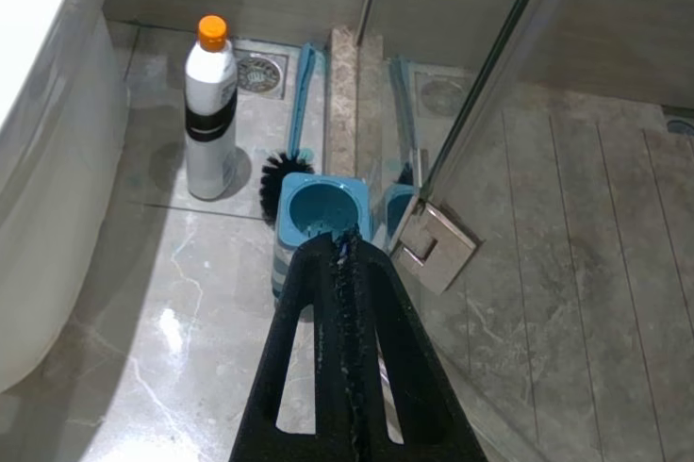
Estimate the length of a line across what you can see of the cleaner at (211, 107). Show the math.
Physical size ~ 6.2 cm
Edge pixels: (186, 107), (236, 107)
Size in pixels = 236 - 186 = 50 px
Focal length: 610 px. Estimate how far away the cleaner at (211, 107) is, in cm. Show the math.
Depth = focal length * physical size / size in pixels = 610 * 6.2 / 50 = 75.6 cm
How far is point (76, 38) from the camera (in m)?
0.498
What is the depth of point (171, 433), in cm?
71.6
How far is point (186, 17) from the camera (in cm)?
97.4
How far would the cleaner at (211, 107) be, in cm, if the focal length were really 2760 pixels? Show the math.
Depth = focal length * physical size / size in pixels = 2760 * 6.2 / 50 = 342.2 cm
